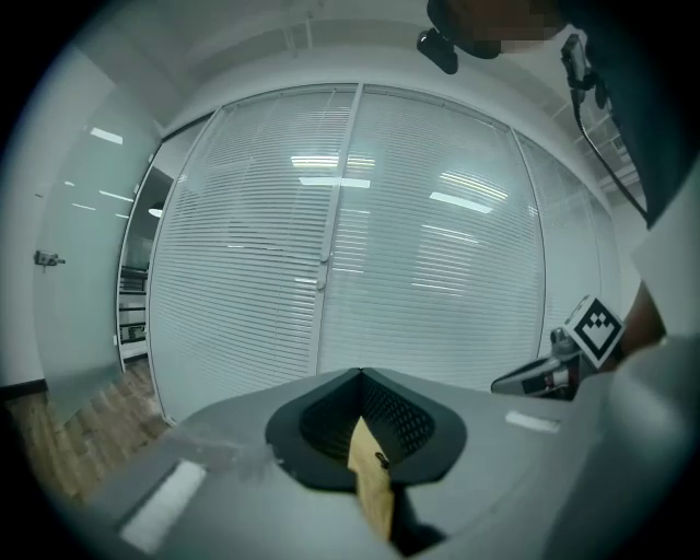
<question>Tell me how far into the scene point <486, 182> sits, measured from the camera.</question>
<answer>I'd estimate 55.3 centimeters.</answer>
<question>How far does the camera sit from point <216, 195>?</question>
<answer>Around 58.5 centimeters.</answer>
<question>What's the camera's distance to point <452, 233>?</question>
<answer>Approximately 55.2 centimeters.</answer>
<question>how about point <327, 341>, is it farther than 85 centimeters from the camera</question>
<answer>Nope</answer>
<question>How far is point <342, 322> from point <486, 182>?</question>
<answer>Around 86.5 centimeters, point to point.</answer>
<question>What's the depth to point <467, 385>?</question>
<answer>Somewhere near 52.8 centimeters.</answer>
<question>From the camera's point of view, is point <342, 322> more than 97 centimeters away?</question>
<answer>Nope</answer>
